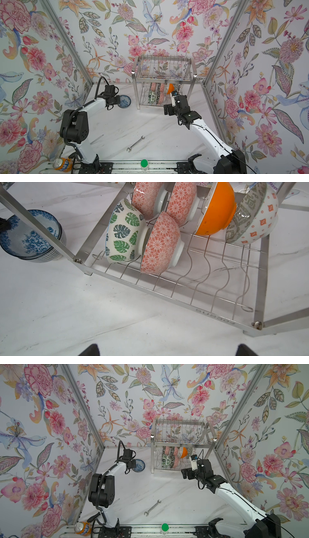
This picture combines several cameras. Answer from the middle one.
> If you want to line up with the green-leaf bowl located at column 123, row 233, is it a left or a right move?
left
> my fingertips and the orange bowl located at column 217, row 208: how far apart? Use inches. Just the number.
9.5
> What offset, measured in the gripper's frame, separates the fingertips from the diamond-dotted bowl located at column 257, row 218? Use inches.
5.8 right, 2.4 up, 7.2 forward
